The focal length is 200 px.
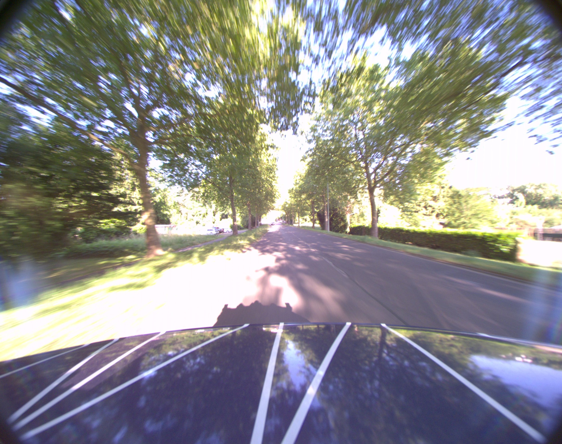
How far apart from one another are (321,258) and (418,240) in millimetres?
16388

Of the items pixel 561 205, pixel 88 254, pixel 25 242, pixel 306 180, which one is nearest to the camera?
pixel 25 242

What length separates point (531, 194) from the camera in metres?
73.7

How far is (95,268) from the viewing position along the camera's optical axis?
1259 centimetres

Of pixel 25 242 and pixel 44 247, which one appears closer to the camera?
pixel 25 242

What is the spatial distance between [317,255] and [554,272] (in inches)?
464

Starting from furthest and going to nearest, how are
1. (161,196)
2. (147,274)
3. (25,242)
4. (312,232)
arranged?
(161,196), (312,232), (25,242), (147,274)

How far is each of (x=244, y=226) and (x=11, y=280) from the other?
63287 millimetres

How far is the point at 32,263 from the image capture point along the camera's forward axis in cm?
1129

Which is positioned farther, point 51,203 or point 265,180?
point 265,180

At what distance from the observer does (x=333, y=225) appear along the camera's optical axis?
1808 inches

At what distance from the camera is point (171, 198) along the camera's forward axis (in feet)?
182

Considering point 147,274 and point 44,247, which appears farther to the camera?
point 44,247

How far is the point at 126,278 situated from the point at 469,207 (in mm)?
30019

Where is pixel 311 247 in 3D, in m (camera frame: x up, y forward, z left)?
(-1.51, 12.56, -1.89)

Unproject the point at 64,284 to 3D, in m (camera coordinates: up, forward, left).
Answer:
(-2.91, 9.51, 10.47)

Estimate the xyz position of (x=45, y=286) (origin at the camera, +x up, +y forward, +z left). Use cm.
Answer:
(-291, 918, 1101)

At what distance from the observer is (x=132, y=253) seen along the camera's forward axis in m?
17.4

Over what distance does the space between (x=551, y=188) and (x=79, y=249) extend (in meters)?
124

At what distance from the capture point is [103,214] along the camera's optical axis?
1338 cm

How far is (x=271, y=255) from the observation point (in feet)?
33.1

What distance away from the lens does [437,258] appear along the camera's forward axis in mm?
7540

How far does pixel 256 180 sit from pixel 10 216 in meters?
20.3
